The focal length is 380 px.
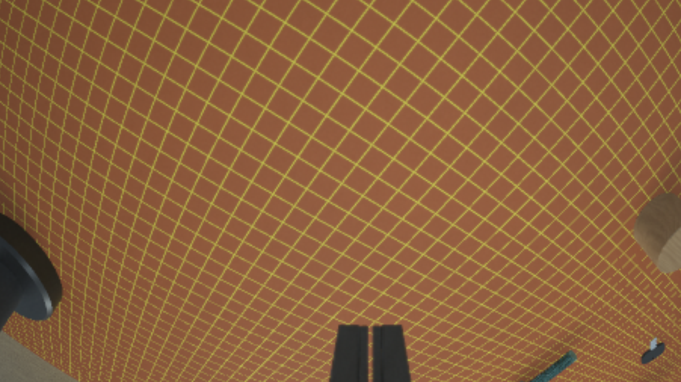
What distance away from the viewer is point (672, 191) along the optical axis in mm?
157

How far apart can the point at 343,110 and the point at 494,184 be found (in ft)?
0.248

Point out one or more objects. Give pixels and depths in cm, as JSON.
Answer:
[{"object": "key", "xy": [653, 351], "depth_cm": 24.2}, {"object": "cylinder", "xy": [669, 231], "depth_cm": 14.1}]

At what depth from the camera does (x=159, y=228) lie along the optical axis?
18.2cm

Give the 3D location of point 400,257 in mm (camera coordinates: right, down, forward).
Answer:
(30, 33, 185)

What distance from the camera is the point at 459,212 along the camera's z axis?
169mm

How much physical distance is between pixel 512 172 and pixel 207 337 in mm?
210

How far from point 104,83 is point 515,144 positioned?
0.184 meters

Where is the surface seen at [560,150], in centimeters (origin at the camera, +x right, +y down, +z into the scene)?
(9.9, -1.8, 15.0)

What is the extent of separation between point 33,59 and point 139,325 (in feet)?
0.600

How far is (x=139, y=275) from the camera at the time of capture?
203mm

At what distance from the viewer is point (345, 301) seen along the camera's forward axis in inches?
7.98

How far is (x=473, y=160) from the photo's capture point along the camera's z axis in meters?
0.155

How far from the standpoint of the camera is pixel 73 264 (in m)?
0.204

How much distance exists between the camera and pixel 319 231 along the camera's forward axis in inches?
7.01
